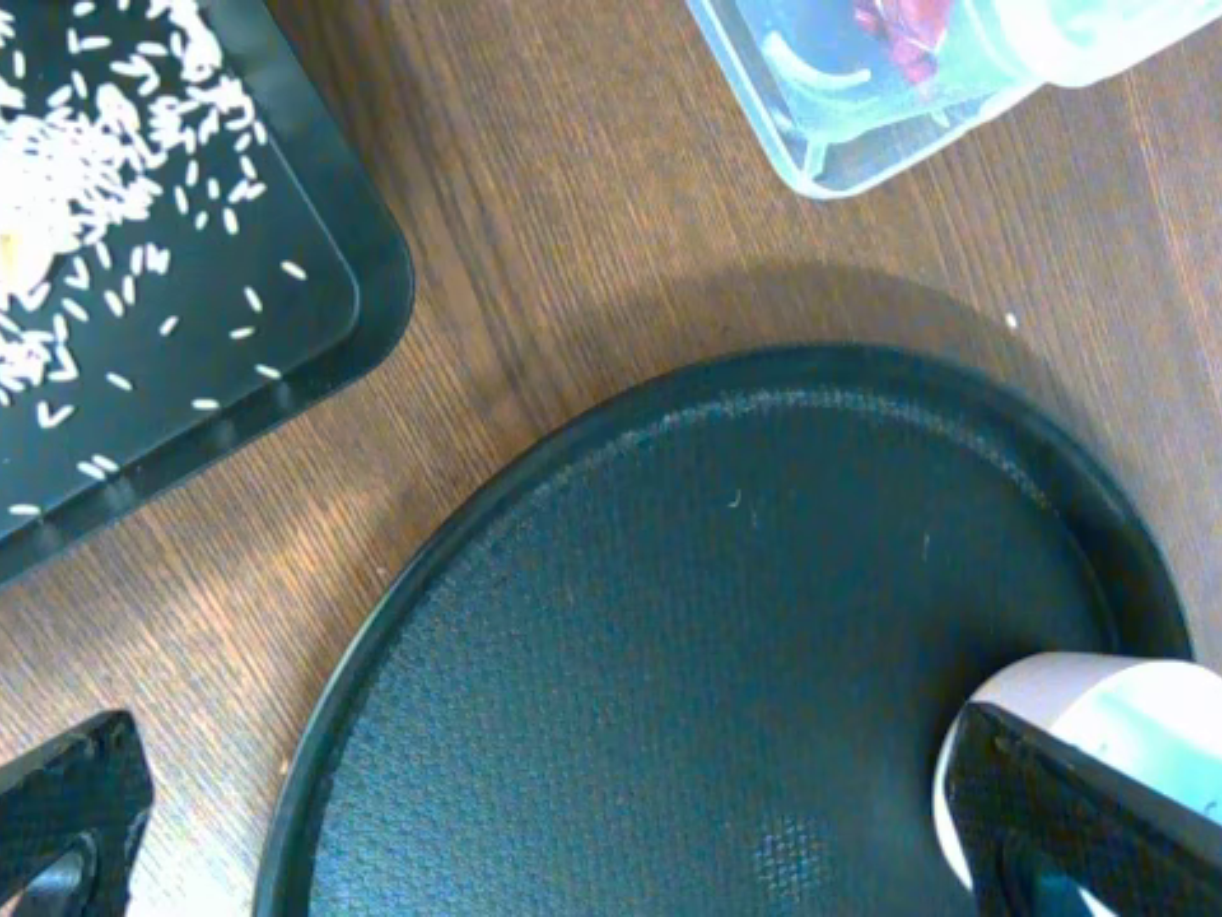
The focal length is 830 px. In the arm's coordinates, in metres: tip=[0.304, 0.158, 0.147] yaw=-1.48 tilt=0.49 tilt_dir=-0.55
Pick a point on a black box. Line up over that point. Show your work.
Black box: at (294, 281)
Spot straight below the gripper: (392, 537)
Offset right in the image ≈ -0.027 m
Offset up in the image ≈ 0.073 m
Image right, in the arm's axes = (cos(yaw), sin(yaw)) = (cos(-1.48), sin(-1.48)) = (0.091, -0.996)
Image up, in the arm's axes = (-sin(yaw), cos(yaw)) = (0.996, 0.091)
Move = offset right × image right + offset up × image up = -0.027 × (0.091, -0.996) + 0.073 × (0.996, 0.091) = (0.070, 0.034) m
Goal = tip + move = (0.304, 0.158) + (0.070, 0.034) = (0.374, 0.192) m
Length of the move = √(0.070² + 0.034²) = 0.078 m
Lined up before moving (within 0.02 m)? 0.078 ≥ 0.02, so no
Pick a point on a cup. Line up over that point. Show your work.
Cup: at (1164, 727)
Spot straight below the gripper: (392, 537)
Offset right in the image ≈ 0.253 m
Offset up in the image ≈ -0.068 m
Image right, in the arm's axes = (cos(yaw), sin(yaw)) = (cos(-1.48), sin(-1.48)) = (0.091, -0.996)
Image up, in the arm's axes = (-sin(yaw), cos(yaw)) = (0.996, 0.091)
Move = offset right × image right + offset up × image up = 0.253 × (0.091, -0.996) + (-0.068) × (0.996, 0.091) = (-0.045, -0.258) m
Goal = tip + move = (0.304, 0.158) + (-0.045, -0.258) = (0.259, -0.100) m
Length of the move = √((-0.045)² + (-0.258)²) = 0.262 m
Lined up before moving (within 0.02 m)? 0.262 ≥ 0.02, so no
